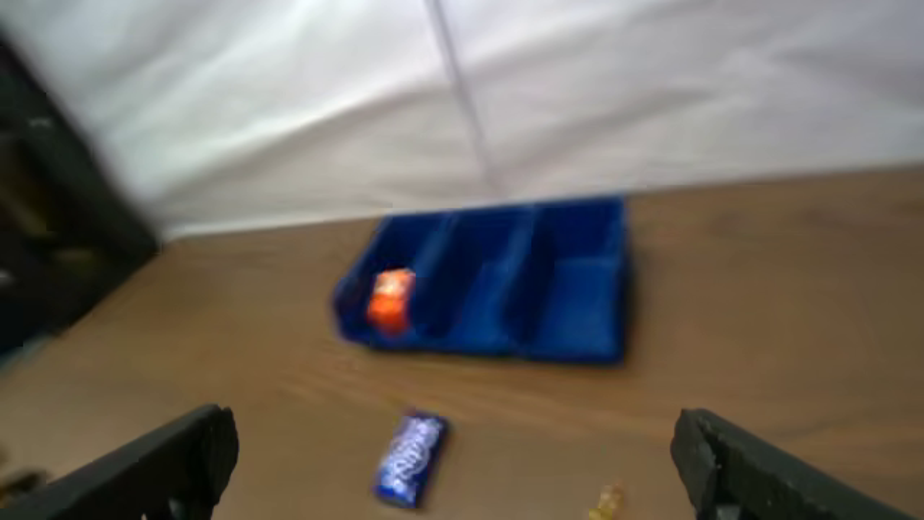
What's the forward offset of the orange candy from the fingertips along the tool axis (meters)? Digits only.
0.368

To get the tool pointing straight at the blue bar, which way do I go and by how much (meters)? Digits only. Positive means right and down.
(-0.043, 0.251)

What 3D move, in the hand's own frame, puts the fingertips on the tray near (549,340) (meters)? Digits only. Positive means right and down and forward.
(0.082, 0.210, 0.300)

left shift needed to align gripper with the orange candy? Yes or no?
Yes.

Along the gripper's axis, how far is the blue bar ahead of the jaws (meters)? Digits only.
0.195

